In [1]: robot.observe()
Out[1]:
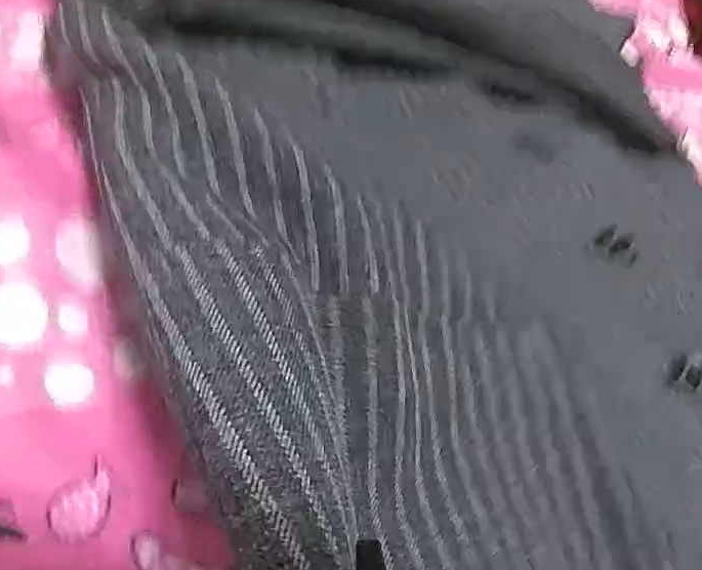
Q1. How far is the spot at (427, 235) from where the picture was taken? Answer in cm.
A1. 22.0 cm

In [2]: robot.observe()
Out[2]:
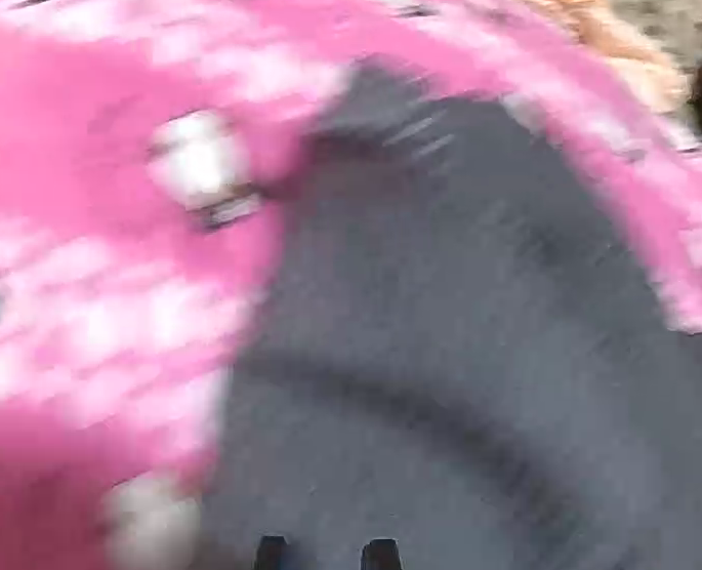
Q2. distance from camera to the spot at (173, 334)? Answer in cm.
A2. 21.3 cm

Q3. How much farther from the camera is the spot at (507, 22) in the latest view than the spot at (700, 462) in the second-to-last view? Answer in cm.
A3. 24.0 cm

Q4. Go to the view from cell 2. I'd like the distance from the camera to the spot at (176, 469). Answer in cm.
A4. 19.2 cm

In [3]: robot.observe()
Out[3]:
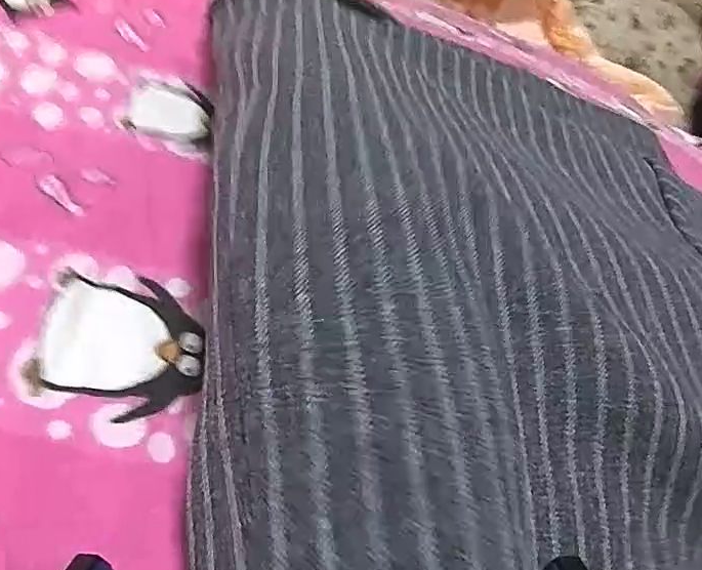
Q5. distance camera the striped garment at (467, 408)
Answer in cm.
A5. 11.6 cm

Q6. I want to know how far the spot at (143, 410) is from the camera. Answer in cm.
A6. 15.1 cm

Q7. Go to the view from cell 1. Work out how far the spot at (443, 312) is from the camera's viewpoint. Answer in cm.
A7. 19.8 cm

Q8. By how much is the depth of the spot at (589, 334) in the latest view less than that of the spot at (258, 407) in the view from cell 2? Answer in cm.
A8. 6.4 cm

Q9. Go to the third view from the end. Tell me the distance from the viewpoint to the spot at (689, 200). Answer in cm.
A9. 37.1 cm

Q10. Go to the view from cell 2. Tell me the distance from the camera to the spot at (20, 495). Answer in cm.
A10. 16.2 cm

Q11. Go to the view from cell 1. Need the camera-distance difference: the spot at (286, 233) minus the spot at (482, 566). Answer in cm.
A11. 3.3 cm

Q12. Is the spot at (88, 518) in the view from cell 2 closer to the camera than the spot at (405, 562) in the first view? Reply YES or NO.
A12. NO

